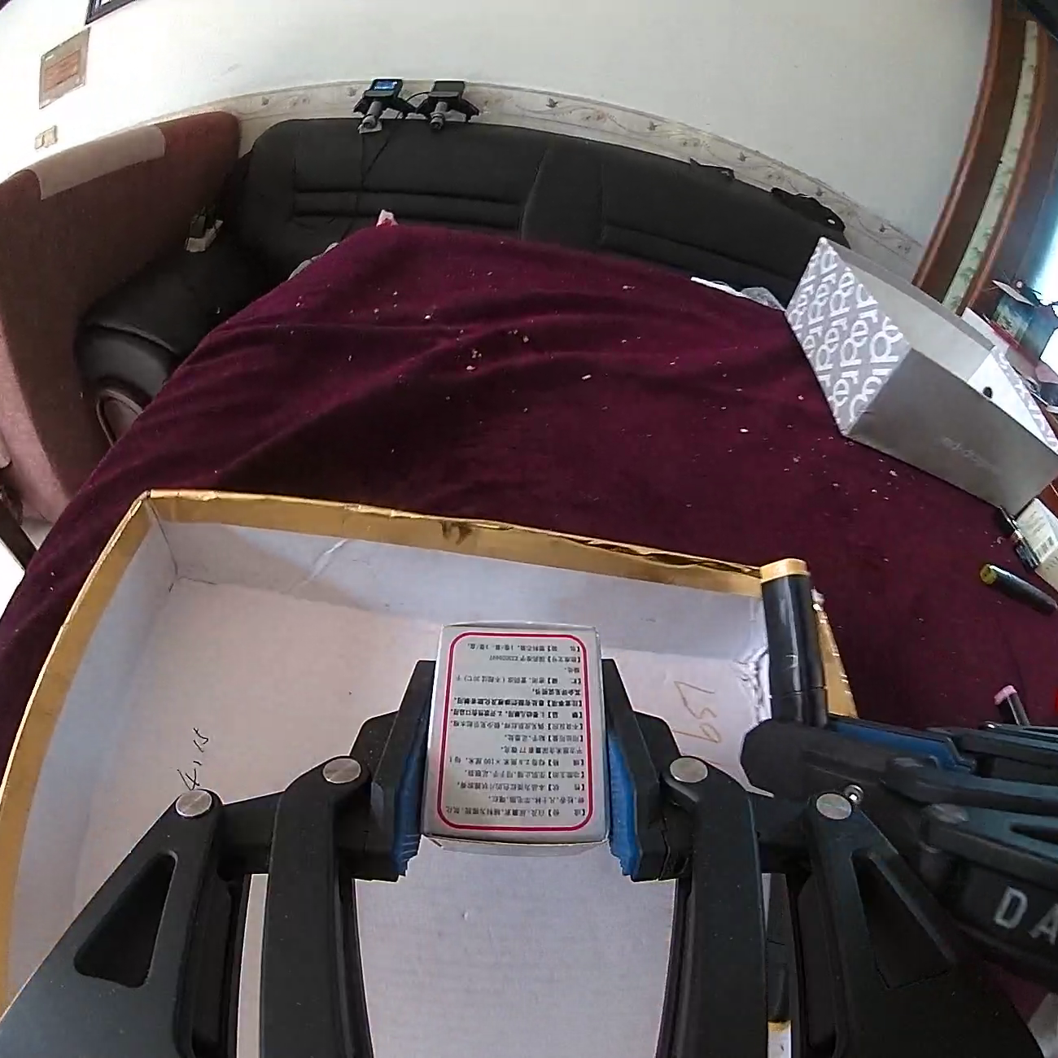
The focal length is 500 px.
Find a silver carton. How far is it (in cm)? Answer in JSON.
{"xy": [514, 732], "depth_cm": 8.9}
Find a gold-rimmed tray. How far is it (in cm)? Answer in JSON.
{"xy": [426, 521], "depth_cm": 14.0}
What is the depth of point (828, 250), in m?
0.31
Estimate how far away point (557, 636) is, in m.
0.10
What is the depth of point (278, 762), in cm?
12.2
